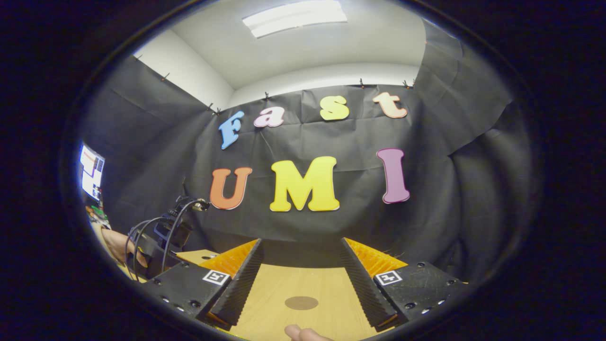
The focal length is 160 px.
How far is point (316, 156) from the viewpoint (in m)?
0.817

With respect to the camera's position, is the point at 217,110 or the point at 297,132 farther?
the point at 217,110

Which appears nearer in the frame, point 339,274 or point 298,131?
point 339,274

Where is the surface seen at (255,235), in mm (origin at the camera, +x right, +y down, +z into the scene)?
(-257, 359, 700)

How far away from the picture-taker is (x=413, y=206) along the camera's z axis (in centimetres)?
55.6

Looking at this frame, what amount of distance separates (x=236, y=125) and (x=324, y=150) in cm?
81.2

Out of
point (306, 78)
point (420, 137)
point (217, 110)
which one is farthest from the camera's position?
point (306, 78)

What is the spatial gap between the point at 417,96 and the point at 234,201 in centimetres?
152.2

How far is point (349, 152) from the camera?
76.3 centimetres

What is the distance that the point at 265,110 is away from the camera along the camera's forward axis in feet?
3.628

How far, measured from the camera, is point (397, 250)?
522mm

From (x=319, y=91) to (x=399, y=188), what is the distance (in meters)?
0.971

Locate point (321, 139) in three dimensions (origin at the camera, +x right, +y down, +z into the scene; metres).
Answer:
(0.097, -0.229, 0.860)

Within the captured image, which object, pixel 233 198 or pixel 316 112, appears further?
pixel 316 112

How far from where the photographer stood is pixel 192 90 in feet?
4.048

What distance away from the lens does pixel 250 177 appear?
2.860ft

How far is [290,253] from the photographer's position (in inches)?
25.06

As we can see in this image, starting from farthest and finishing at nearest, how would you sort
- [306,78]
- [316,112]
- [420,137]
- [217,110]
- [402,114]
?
[306,78] > [217,110] > [316,112] > [402,114] > [420,137]

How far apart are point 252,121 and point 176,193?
2.980 ft

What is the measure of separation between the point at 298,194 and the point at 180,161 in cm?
104.2

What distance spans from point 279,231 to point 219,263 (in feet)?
2.127

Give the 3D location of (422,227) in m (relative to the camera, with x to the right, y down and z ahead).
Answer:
(0.554, 0.283, 0.509)

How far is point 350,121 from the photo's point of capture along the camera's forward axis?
854 mm
